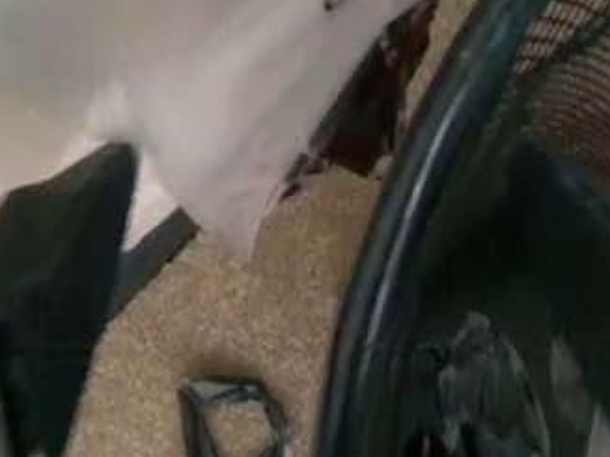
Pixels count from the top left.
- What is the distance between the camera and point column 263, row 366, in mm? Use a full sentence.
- The depth of point column 263, row 366 is 360 millimetres.
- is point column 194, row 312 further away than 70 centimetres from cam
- nope
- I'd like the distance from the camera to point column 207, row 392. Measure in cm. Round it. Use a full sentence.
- Relative to the camera, point column 207, row 392 sits at a depth of 36 centimetres.
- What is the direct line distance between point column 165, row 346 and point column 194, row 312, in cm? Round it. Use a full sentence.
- Point column 194, row 312 lies at a distance from point column 165, row 346 of about 2 centimetres.
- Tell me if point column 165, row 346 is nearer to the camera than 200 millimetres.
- nope
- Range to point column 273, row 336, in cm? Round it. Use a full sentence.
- The camera is separated from point column 273, row 336 by 36 centimetres.
